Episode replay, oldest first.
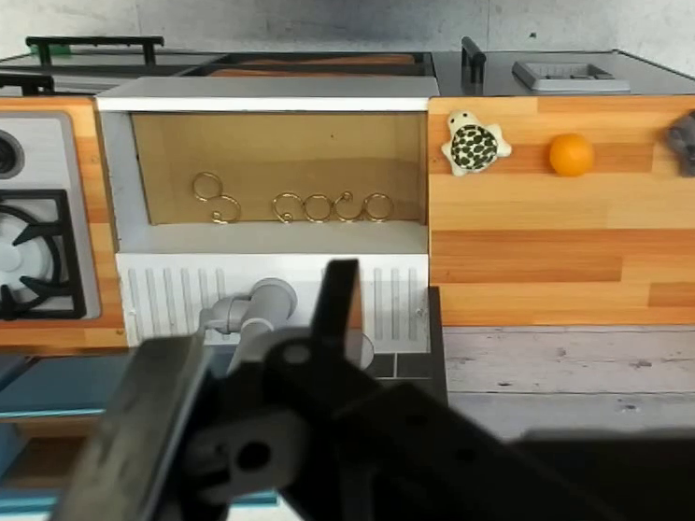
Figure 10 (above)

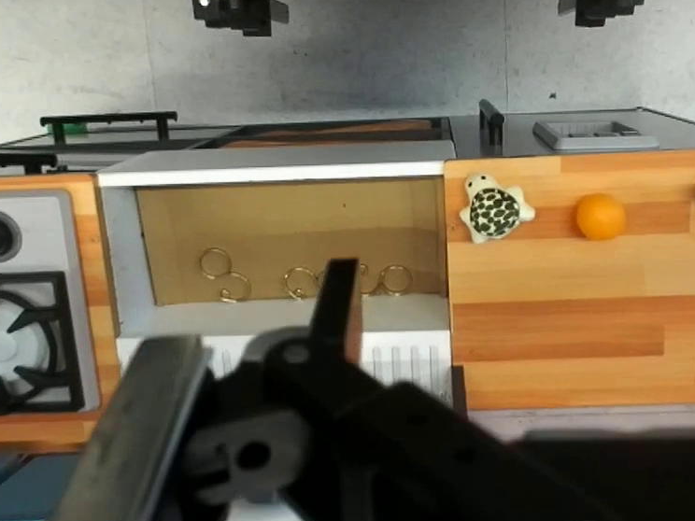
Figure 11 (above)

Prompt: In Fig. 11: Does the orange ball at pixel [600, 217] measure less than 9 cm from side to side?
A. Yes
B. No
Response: A.

